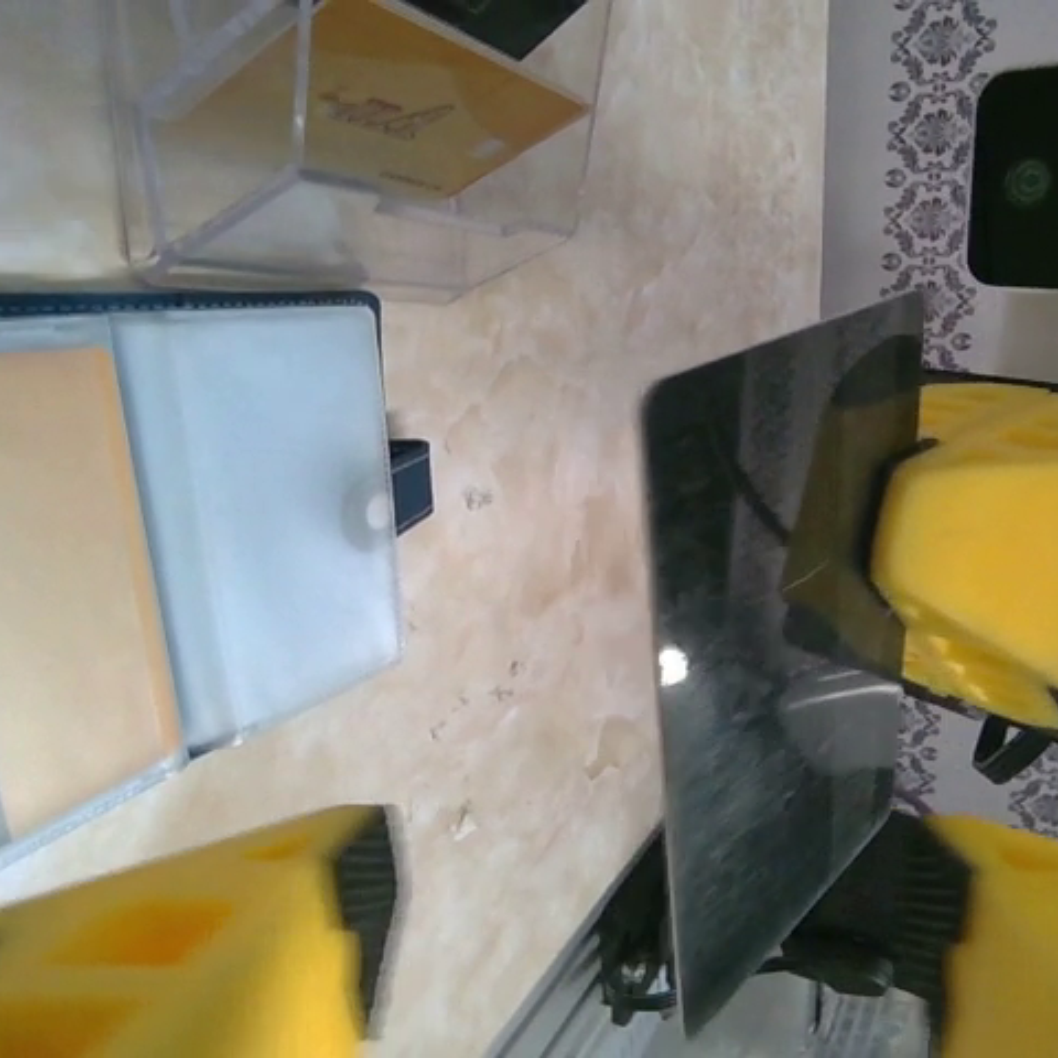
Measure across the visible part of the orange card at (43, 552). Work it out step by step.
True size ≈ 8.4 cm
Endpoints: (7, 353), (88, 797)
Size in the image = √((88 − 7)² + (797 − 353)²) = 451 px
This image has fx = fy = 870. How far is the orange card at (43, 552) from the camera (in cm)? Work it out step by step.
Distance from the camera = focal length × true size / size in the image = 870 × 8.4 / 451 = 16.2 cm
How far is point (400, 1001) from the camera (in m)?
0.283
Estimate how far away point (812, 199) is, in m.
0.605
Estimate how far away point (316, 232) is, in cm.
19.0
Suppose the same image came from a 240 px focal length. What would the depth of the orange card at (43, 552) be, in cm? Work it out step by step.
Distance from the camera = focal length × true size / size in the image = 240 × 8.4 / 451 = 4.5 cm
